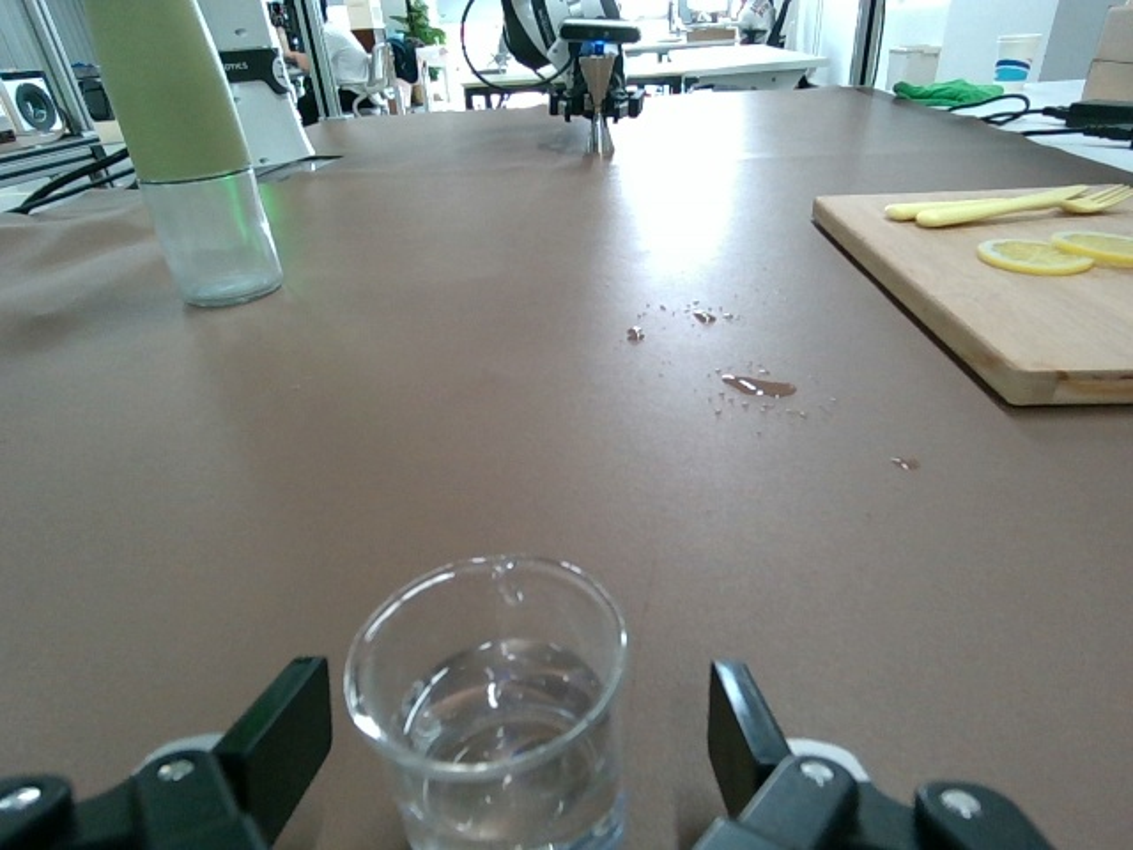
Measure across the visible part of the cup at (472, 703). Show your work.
True size ≈ 6.2 cm
Edges: (347, 703), (615, 703)
Size in the image = 615 - 347 = 268 px
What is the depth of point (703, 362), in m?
0.348
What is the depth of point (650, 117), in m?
1.194
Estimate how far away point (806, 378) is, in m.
0.326
